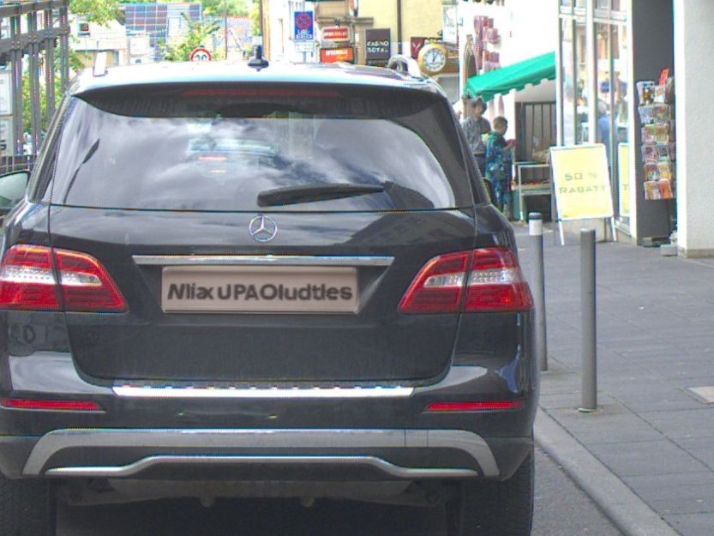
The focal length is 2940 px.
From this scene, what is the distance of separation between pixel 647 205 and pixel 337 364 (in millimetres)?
24745

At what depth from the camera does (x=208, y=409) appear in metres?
9.14

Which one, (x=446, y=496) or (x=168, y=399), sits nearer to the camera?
(x=168, y=399)

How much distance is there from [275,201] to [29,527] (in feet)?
4.78

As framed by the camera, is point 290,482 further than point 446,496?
No

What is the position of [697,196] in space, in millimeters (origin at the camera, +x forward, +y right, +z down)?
(31753, 3658, -766)

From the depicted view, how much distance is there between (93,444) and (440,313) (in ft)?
3.85

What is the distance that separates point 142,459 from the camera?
919 centimetres

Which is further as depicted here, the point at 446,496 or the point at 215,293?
the point at 446,496

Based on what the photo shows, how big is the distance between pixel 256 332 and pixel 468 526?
156cm

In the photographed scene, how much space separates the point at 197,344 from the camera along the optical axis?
9.29m

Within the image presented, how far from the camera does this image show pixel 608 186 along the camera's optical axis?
33.9 metres

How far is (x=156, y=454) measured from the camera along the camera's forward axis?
30.2 ft

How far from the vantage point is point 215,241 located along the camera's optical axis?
30.4 feet

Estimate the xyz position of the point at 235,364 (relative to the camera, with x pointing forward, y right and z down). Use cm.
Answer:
(929, -38, 30)

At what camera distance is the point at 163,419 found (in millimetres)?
9202

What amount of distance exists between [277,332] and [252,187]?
1.53 ft

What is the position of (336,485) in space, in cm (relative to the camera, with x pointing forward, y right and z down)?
(934, -7, 69)

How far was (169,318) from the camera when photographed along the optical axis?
930 cm

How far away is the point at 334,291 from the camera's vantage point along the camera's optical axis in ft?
30.8

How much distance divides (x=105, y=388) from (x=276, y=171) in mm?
871
